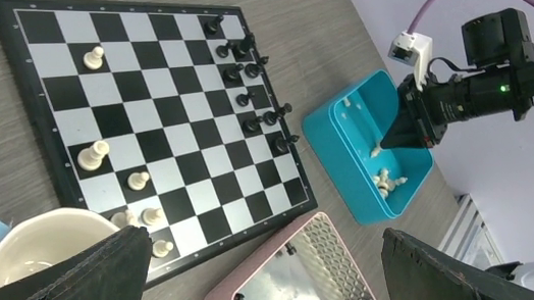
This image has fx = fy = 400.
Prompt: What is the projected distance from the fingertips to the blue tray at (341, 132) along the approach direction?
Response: Approx. 30.6 centimeters.

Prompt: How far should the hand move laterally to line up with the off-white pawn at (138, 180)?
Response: Left: 11.9 centimeters.

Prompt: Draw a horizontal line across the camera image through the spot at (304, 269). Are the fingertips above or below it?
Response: Above.

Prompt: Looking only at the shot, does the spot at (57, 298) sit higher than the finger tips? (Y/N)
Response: N.

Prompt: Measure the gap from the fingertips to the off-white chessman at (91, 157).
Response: Approx. 24.3 centimeters.

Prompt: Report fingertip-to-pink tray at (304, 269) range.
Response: Approx. 35.7 centimeters.

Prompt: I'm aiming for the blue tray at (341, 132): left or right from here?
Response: Right.

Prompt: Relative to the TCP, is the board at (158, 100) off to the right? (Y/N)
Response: N.

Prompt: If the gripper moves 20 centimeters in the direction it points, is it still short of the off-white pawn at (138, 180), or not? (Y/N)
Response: N.

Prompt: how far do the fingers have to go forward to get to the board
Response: Approx. 24.6 centimeters.

